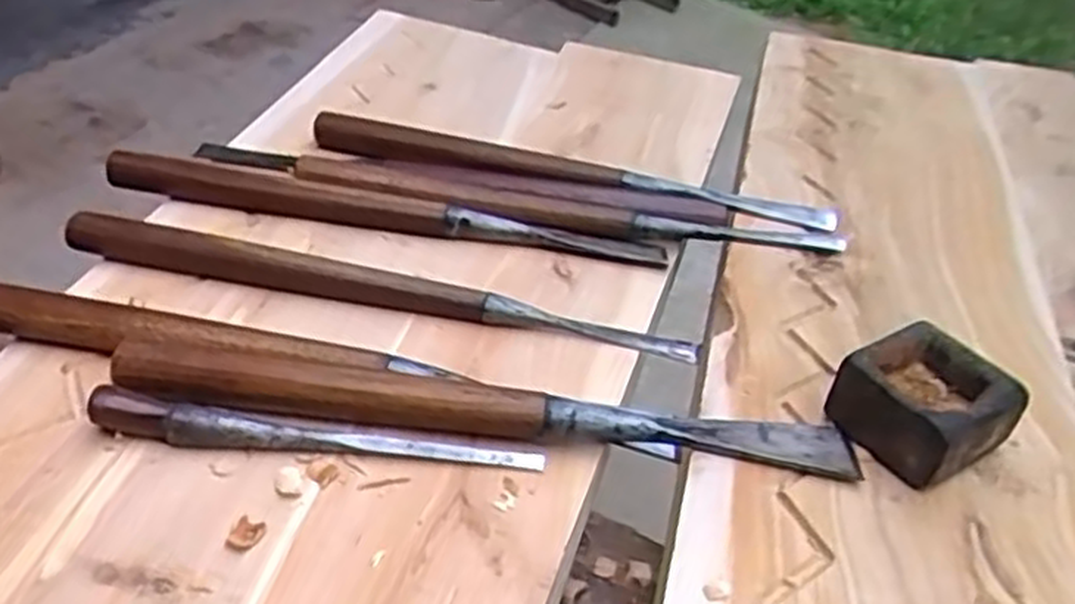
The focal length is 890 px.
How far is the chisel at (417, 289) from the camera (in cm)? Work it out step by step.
Endpoints: (65, 228), (696, 347)
Actual size: about 25.5 cm
Size in pixels = sqrt((696 - 65)^2 + (347 - 228)^2) = 642 px
Depth = focal length * actual size / size in pixels = 890 * 25.5 / 642 = 35.4 cm
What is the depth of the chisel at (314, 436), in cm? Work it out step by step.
Endpoints: (89, 400), (544, 469)
Actual size: about 15.1 cm
Size in pixels = sqrt((544 - 89)^2 + (469 - 400)^2) = 460 px
Depth = focal length * actual size / size in pixels = 890 * 15.1 / 460 = 29.2 cm
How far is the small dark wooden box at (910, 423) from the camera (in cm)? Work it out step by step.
Endpoints: (853, 351), (986, 455)
Actual size: about 5.9 cm
Size in pixels = sqrt((986 - 853)^2 + (455 - 351)^2) = 169 px
Depth = focal length * actual size / size in pixels = 890 * 5.9 / 169 = 31.1 cm
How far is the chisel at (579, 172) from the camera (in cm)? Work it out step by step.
Endpoints: (314, 129), (837, 215)
Actual size: about 26.1 cm
Size in pixels = sqrt((837 - 314)^2 + (215 - 129)^2) = 530 px
Depth = focal length * actual size / size in pixels = 890 * 26.1 / 530 = 43.8 cm
